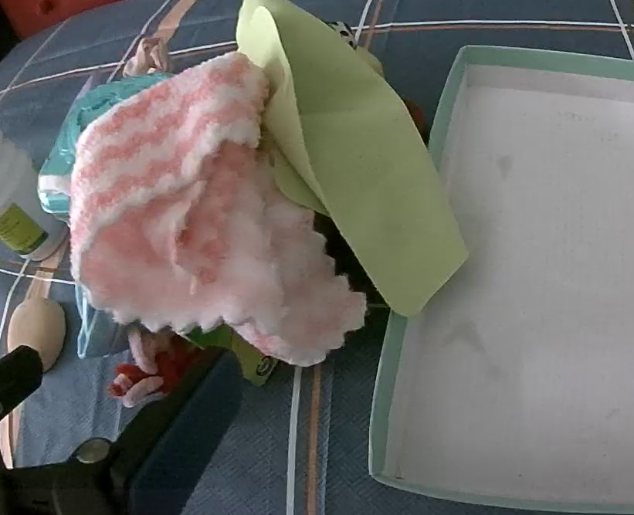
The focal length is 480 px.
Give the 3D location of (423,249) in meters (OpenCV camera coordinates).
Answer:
(0.044, -0.003, 0.193)

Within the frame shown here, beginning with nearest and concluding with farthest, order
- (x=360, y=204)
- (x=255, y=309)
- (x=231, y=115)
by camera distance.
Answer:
(x=255, y=309) → (x=231, y=115) → (x=360, y=204)

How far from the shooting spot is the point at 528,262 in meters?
0.208

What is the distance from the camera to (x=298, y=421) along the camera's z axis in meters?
0.210

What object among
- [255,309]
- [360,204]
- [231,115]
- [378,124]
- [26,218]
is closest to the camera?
[255,309]

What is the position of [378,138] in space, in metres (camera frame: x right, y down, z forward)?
(0.027, -0.054, 0.209)

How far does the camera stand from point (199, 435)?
95 millimetres

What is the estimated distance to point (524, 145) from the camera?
0.239 m

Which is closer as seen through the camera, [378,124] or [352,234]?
[352,234]

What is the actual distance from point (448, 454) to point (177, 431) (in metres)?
0.134

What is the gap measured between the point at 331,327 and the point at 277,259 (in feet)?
0.108

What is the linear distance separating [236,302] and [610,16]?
1.121 feet

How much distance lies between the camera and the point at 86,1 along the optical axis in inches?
22.64

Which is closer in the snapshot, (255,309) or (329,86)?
(255,309)

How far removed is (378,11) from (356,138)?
0.199 m

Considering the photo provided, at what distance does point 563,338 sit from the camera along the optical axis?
0.187 meters

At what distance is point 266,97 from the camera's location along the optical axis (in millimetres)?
197

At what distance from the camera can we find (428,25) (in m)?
0.318

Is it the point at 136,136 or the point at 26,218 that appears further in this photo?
the point at 26,218

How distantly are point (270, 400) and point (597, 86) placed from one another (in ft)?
0.831

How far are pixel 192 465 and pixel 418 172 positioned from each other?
0.158m

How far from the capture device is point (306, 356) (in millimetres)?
171

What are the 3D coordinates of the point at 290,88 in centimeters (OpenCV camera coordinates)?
(-1.3, -6.9, 18.9)
